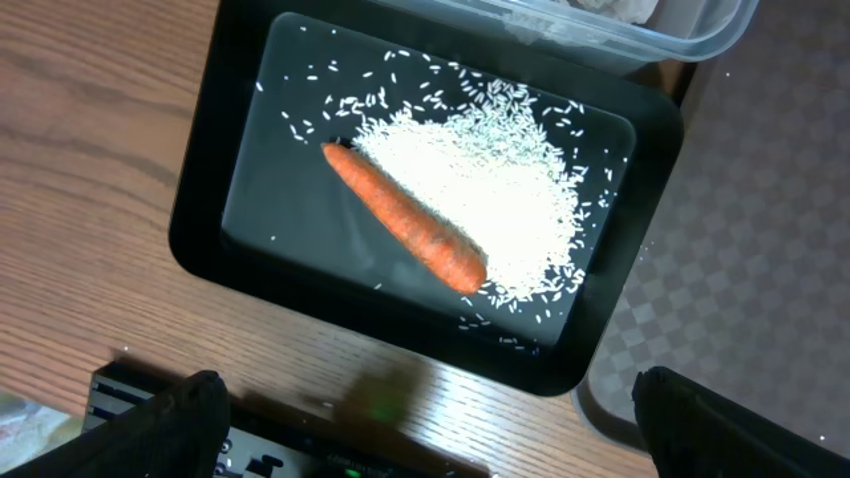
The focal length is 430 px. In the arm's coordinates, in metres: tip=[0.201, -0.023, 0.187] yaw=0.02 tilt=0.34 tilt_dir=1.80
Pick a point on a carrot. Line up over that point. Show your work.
Carrot: pixel (441, 250)
Going straight down, the gripper lands at: (447, 260)
Offset right in the picture ≈ -0.004 m
Offset up in the picture ≈ 0.006 m
Picture right, in the arm's axes = (cos(yaw), sin(yaw)) = (cos(0.02), sin(0.02)) = (1.000, 0.020)
Picture up, in the arm's axes = (-sin(yaw), cos(yaw)) = (-0.020, 1.000)
Move = offset right × picture right + offset up × picture up = -0.004 × (1.000, 0.020) + 0.006 × (-0.020, 1.000) = (-0.004, 0.006) m
Goal = tip + move = (0.201, -0.023) + (-0.004, 0.006) = (0.197, -0.017) m
Length of the move = √((-0.004)² + 0.006²) = 0.007 m
Lined up before the move (within 0.02 m)? 0.007 < 0.02, so yes
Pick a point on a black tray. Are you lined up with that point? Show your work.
Black tray: pixel (282, 270)
Going straight down, the gripper lands at: (447, 260)
Offset right in the picture ≈ -0.117 m
Offset up in the picture ≈ -0.014 m
Picture right, in the arm's axes = (cos(yaw), sin(yaw)) = (cos(0.02), sin(0.02)) = (1.000, 0.020)
Picture up, in the arm's axes = (-sin(yaw), cos(yaw)) = (-0.020, 1.000)
Move = offset right × picture right + offset up × picture up = -0.117 × (1.000, 0.020) + (-0.014) × (-0.020, 1.000) = (-0.117, -0.016) m
Goal = tip + move = (0.201, -0.023) + (-0.117, -0.016) = (0.084, -0.039) m
Length of the move = √((-0.117)² + (-0.016)²) = 0.118 m
Lined up (within 0.02 m)? 0.118 ≥ 0.02, so no
